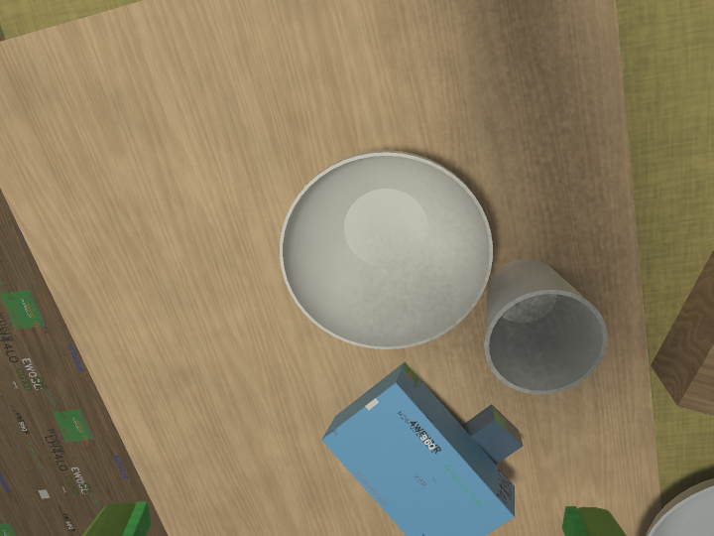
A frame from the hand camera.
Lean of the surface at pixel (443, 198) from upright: 47°
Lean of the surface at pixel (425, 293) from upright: 43°
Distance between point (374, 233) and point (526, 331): 13.7 cm
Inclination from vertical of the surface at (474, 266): 25°
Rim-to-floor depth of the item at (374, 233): 5.3 cm
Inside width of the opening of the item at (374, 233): 13.6 cm
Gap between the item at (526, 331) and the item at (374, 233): 1.1 cm
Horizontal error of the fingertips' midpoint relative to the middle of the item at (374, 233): 6.4 cm
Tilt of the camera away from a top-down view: 24°
